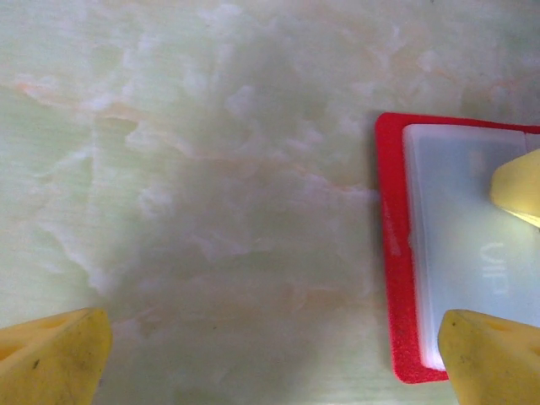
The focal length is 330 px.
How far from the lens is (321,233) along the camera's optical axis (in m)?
0.132

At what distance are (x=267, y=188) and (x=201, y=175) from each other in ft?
0.086

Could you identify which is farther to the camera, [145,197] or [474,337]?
[145,197]

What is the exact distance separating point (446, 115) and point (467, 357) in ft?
0.367

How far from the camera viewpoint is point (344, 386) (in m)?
0.124

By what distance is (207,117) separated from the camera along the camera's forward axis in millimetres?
131

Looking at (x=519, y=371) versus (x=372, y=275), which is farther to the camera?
(x=372, y=275)

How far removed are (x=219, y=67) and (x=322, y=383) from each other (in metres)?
0.130

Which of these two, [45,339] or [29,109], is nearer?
[45,339]

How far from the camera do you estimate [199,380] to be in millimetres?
115

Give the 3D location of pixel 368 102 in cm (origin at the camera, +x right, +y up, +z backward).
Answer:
(4.4, 4.4, -14.7)

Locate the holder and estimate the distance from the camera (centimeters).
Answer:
(392,254), 13.0 centimeters

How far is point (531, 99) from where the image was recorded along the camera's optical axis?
16.5 cm

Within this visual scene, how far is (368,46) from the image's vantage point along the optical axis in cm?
15.2

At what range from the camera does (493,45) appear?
0.546ft

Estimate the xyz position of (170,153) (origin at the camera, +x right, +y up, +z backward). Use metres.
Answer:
(-0.038, 0.018, -0.126)

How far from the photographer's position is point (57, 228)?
0.115 metres

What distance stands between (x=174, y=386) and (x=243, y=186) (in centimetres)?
7.5
